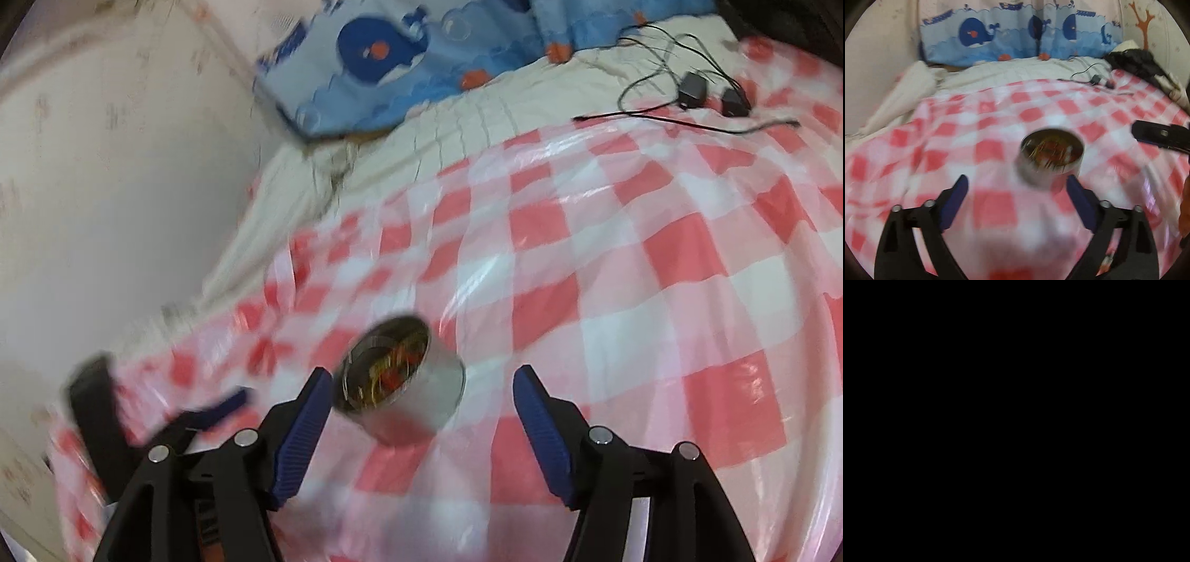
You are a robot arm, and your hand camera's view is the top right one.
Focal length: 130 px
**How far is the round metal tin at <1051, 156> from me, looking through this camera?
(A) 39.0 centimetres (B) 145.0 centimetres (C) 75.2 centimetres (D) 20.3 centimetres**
D

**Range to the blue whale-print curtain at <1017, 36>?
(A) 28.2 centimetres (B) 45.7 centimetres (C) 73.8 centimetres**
C

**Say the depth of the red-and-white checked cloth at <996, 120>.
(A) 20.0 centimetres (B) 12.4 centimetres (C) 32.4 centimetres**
C

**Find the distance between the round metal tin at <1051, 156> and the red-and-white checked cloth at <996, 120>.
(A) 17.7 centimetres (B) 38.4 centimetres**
A

